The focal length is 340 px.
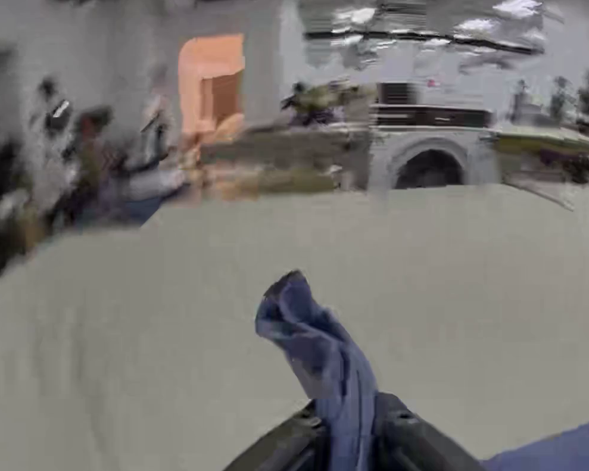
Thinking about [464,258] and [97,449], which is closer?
[97,449]

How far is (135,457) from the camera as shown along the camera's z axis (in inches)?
10.18

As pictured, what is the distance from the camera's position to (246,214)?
37.99 inches

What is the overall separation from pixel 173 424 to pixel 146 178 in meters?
3.795

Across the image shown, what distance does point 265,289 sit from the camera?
0.539 metres

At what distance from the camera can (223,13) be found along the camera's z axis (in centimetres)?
540.1

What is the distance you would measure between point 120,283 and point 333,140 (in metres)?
1.170

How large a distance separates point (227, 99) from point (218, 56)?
84.9 centimetres

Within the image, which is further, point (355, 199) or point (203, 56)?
point (203, 56)

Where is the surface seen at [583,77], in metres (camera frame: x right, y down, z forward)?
(5.281, -3.126, 4.338)

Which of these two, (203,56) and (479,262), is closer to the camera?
(479,262)

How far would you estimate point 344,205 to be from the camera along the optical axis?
3.157 ft

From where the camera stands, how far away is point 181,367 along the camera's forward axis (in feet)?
1.245

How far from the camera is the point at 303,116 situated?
2724 millimetres

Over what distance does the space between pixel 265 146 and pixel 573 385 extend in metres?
1.474

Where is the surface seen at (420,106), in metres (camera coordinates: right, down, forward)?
(0.532, -0.570, 1.336)

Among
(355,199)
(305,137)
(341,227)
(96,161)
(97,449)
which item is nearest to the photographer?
(97,449)

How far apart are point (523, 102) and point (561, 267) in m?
6.651

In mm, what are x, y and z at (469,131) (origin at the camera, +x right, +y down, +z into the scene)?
(776, -482, 1349)

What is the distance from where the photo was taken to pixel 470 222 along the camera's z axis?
73.9 cm

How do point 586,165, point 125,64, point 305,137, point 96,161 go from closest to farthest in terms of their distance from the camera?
point 305,137
point 586,165
point 96,161
point 125,64

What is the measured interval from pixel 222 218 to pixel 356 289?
0.523 m

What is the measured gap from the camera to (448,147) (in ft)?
4.547
